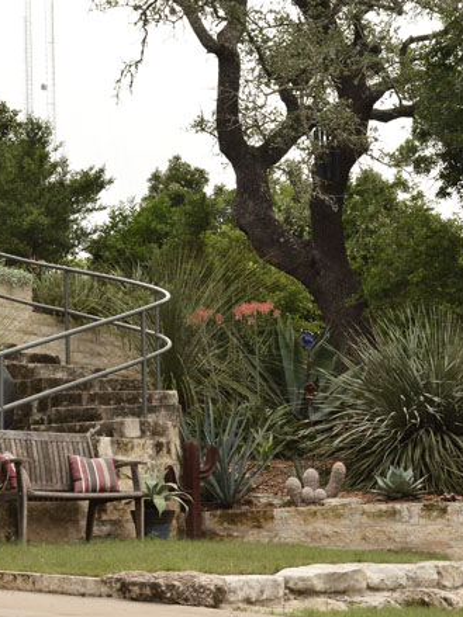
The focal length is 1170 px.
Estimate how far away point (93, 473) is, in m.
8.547
